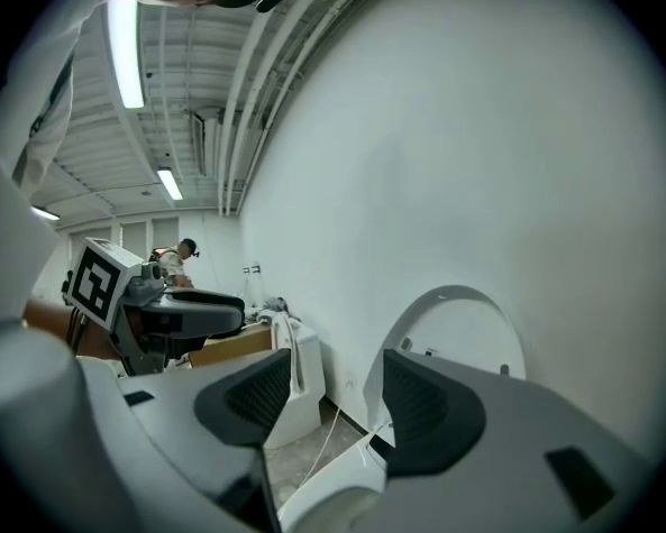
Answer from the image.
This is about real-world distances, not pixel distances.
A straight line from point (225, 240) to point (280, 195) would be 312 centimetres long.
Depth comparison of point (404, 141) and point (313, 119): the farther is point (313, 119).
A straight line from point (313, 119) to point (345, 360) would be 148 centimetres long.
